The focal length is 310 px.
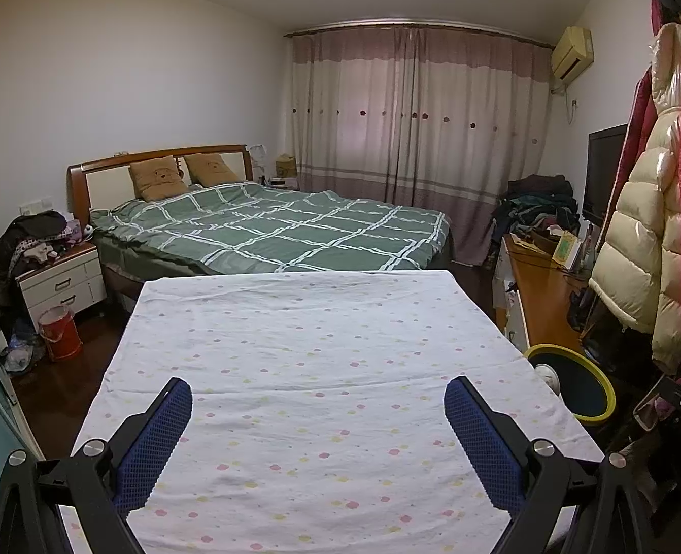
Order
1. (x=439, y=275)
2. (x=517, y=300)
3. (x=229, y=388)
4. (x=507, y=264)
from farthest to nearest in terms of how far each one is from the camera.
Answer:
(x=507, y=264), (x=517, y=300), (x=439, y=275), (x=229, y=388)

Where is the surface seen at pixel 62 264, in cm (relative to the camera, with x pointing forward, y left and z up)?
(128.0, 160.5, 10.4)

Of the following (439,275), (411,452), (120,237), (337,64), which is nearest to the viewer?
(411,452)

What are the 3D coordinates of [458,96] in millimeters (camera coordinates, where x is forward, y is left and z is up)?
(2597, -1217, 1810)

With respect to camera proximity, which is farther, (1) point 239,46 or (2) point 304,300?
(1) point 239,46

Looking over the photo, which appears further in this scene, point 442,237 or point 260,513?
point 442,237

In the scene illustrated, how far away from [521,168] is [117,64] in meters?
3.707

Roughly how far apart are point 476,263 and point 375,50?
2527mm

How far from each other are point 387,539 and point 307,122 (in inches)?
147.63

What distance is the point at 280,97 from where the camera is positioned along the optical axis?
334.6 centimetres

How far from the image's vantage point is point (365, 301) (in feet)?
1.870

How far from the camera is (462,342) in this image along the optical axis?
1.548ft

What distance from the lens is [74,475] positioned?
4.2 cm

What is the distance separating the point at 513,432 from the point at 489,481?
1.6 cm

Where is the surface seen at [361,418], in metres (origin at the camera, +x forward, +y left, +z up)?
(0.319, -0.025, -0.155)

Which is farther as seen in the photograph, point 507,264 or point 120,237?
point 507,264

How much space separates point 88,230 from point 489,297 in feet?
10.087

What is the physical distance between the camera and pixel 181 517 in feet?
0.586

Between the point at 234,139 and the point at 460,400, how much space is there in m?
3.365

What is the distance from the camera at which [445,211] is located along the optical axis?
118.89 inches

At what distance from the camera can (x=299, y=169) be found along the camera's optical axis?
11.588 ft

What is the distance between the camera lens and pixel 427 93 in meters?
2.711

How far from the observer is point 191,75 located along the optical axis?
2181 mm
